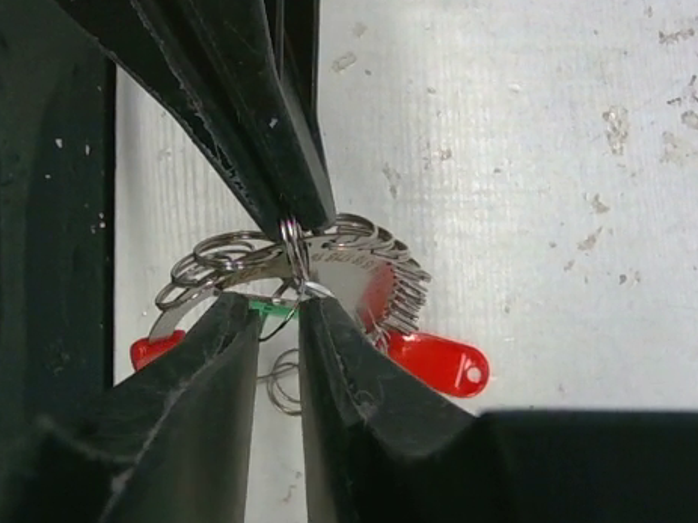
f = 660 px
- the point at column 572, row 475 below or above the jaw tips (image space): Below
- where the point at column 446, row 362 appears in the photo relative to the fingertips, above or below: Below
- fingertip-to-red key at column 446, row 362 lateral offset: Right by 69 millimetres
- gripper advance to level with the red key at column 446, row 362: 52 millimetres
